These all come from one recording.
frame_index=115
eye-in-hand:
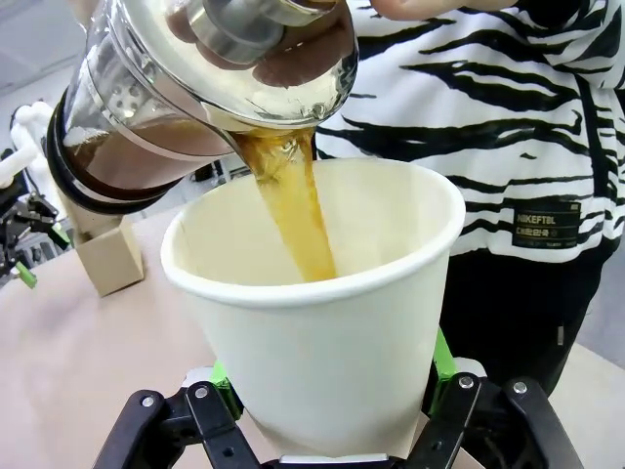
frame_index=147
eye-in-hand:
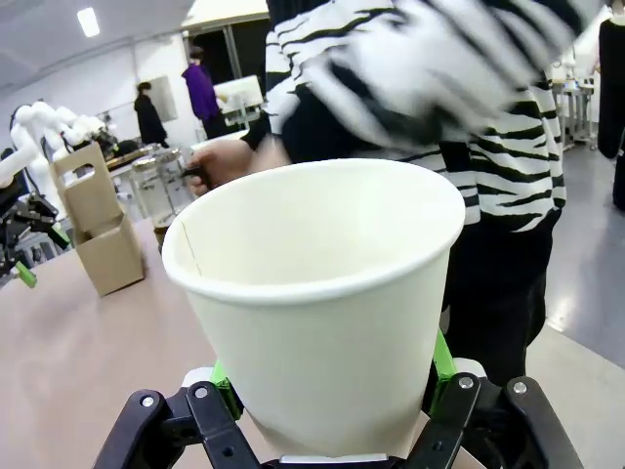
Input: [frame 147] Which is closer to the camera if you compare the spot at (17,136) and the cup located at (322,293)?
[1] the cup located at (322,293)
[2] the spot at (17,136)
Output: 1
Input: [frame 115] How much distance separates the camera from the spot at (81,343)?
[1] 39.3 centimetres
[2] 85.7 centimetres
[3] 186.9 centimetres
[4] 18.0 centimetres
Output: 1
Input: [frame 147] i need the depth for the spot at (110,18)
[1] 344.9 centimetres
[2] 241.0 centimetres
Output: 1
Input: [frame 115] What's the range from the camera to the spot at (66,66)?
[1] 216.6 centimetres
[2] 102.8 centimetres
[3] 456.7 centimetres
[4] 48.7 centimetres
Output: 3
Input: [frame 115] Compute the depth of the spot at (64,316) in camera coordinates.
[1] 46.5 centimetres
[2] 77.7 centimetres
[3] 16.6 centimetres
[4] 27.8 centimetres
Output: 1
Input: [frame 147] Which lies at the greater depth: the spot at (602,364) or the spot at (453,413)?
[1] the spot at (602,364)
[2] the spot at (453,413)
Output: 1
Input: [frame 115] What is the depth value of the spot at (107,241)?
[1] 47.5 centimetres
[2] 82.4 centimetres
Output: 1
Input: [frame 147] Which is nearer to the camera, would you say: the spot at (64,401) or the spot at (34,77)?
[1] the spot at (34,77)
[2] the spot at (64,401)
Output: 2
